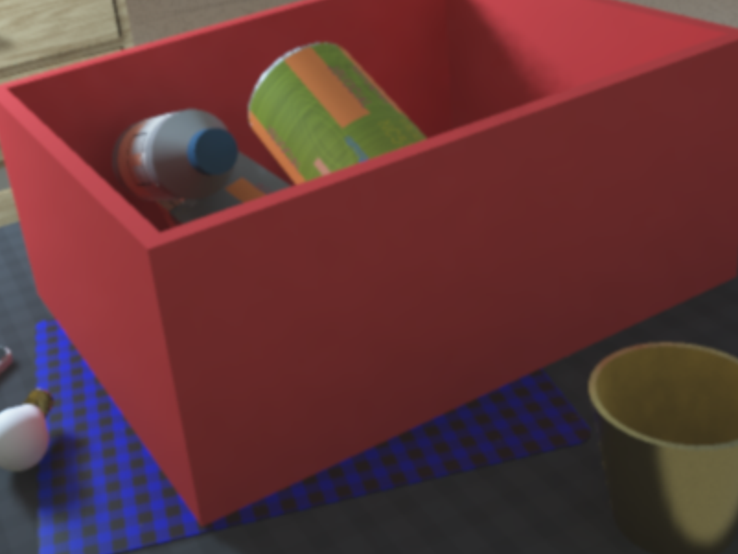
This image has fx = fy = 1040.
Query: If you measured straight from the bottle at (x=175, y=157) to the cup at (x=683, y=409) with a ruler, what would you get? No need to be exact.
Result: 33 cm
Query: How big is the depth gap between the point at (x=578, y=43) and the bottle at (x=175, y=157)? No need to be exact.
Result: 10 cm
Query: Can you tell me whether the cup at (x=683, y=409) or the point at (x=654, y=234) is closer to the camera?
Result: the cup at (x=683, y=409)
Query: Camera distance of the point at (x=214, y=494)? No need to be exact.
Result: 55 cm
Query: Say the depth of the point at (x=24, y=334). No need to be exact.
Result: 73 cm
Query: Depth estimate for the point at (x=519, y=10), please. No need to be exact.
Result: 80 cm
